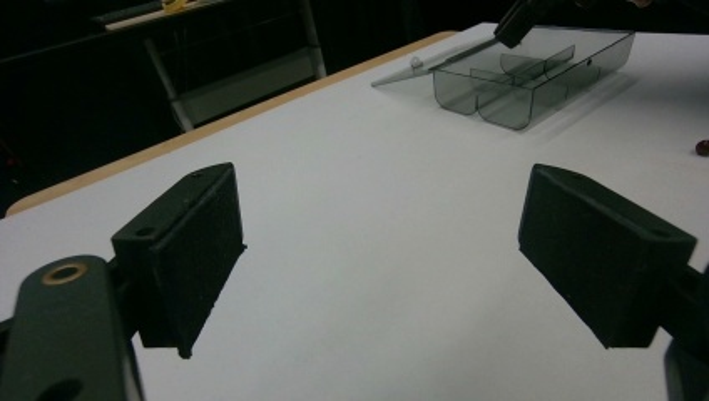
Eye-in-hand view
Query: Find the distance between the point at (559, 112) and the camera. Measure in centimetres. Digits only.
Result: 36.8
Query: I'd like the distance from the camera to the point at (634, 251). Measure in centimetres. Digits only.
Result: 6.8
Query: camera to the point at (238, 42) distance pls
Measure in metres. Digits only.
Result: 1.661
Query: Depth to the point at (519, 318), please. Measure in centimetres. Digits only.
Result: 19.4
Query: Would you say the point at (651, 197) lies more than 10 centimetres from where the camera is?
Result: yes
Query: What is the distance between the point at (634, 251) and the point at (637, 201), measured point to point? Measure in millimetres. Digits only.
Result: 228
